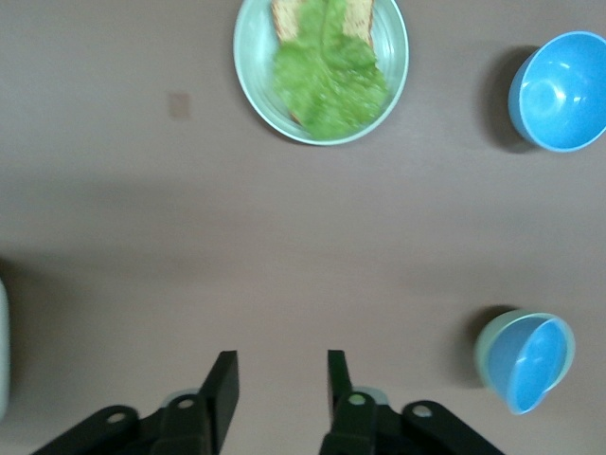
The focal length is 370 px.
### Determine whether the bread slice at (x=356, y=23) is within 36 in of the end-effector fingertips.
yes

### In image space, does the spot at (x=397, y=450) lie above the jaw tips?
no

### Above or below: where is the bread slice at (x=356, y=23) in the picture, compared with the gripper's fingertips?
above

